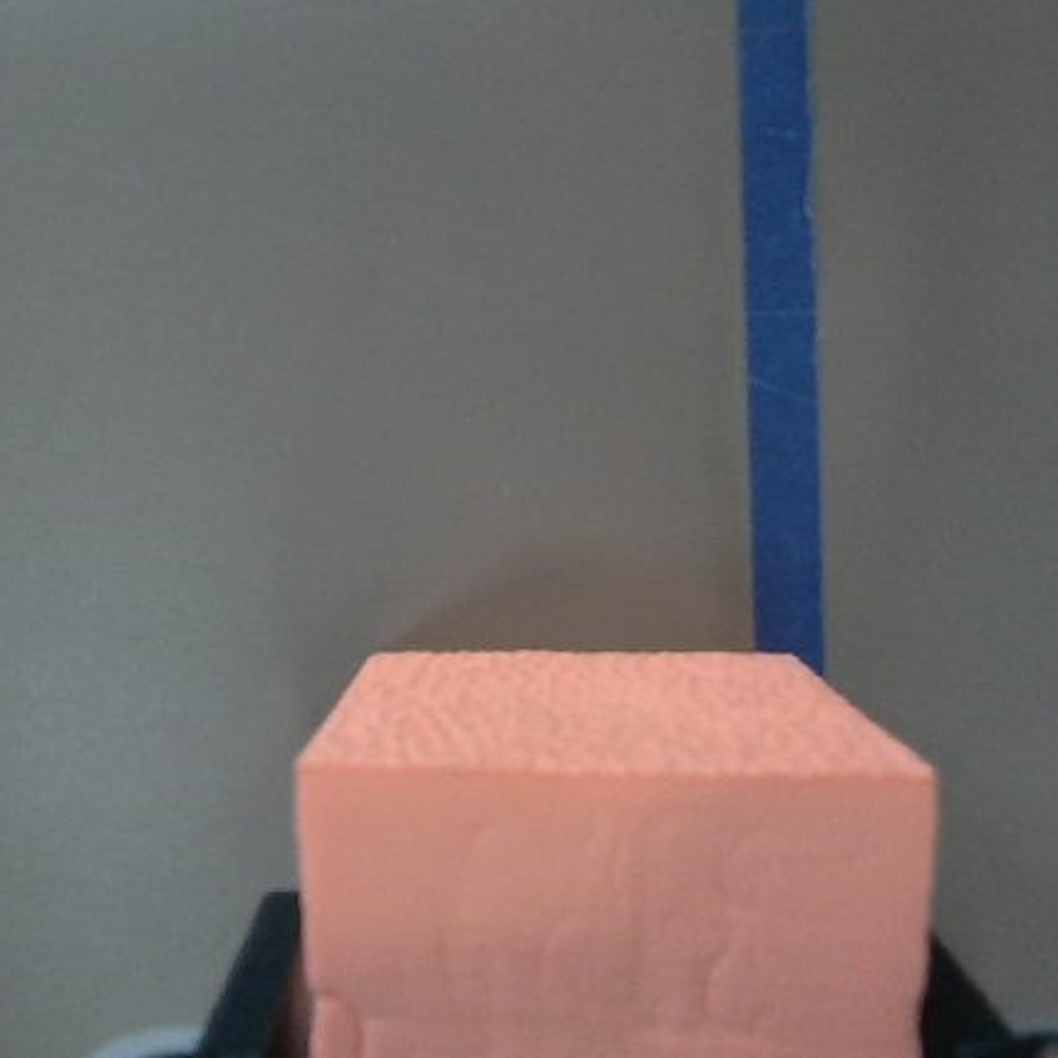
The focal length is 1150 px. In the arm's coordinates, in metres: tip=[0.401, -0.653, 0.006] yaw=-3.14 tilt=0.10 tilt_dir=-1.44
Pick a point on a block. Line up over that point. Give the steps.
Block: pixel (615, 878)
Where the gripper would land: (573, 919)
Offset right in the image ~ 0.001 m
Offset up in the image ~ 0.025 m
Image right, in the arm's axes = (cos(yaw), sin(yaw)) = (cos(-3.14), sin(-3.14)) = (-1.000, -0.002)
Image up, in the arm's axes = (-sin(yaw), cos(yaw)) = (0.002, -1.000)
Move = offset right * image right + offset up * image up = 0.001 * (-1.000, -0.002) + 0.025 * (0.002, -1.000) = (-0.001, -0.025) m
New position = tip + move = (0.401, -0.653) + (-0.001, -0.025) = (0.400, -0.678) m
Length of the move = sqrt((-0.001)**2 + (-0.025)**2) = 0.025 m
Lined up before moving (within 0.02 m)? 0.025 >= 0.02, so no
